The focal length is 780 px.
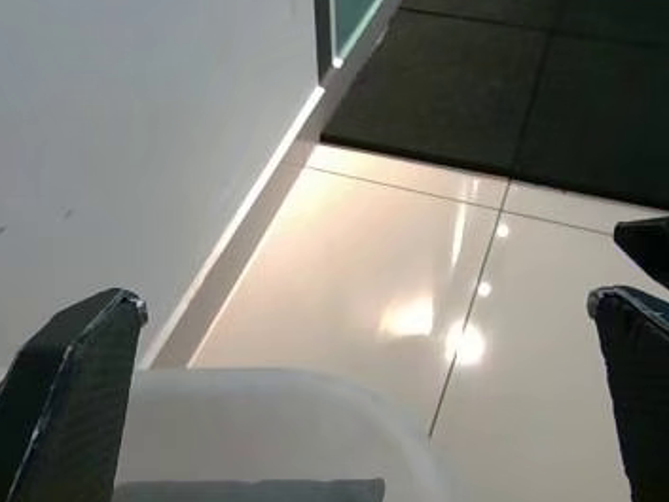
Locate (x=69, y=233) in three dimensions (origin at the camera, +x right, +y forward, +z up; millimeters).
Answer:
(-270, 780, 18)

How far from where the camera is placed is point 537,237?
3.961ft

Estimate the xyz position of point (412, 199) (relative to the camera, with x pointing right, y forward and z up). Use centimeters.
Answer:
(12.5, 128.4, 8.5)

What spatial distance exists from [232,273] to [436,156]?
1.378 ft

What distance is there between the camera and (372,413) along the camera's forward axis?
559mm

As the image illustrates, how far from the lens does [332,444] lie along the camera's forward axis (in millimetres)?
537

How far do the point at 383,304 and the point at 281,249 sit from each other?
0.646 ft

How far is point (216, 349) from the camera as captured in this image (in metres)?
1.103

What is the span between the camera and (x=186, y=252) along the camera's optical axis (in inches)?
40.92

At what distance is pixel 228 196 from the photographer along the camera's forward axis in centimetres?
111.4

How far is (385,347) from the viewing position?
1.086 m

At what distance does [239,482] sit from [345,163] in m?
0.907

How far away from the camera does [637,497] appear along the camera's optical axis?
0.313 feet

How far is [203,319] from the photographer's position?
3.635ft

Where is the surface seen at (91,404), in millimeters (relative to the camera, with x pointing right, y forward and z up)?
(-28, 89, -18)
